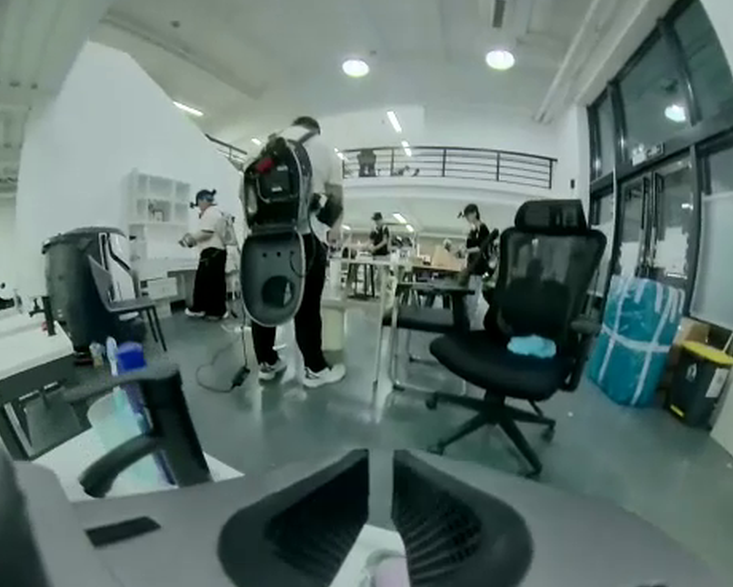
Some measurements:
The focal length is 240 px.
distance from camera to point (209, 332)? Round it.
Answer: The camera is separated from point (209, 332) by 2.2 meters.
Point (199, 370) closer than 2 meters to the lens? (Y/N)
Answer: Y.
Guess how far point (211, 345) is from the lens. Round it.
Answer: From where the picture was taken, point (211, 345) is about 1.8 meters away.
